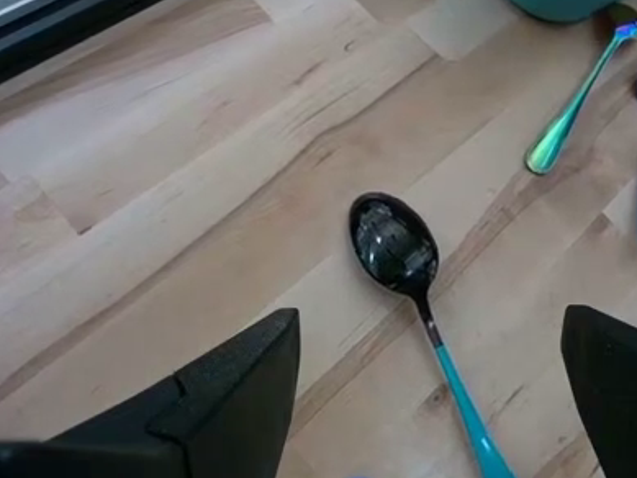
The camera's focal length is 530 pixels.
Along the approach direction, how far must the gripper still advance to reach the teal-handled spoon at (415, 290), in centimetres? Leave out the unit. 14.7
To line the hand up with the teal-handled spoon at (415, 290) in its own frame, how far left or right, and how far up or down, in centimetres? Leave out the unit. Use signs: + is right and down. 0.5, 6.3
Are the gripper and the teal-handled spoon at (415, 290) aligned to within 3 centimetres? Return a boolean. False
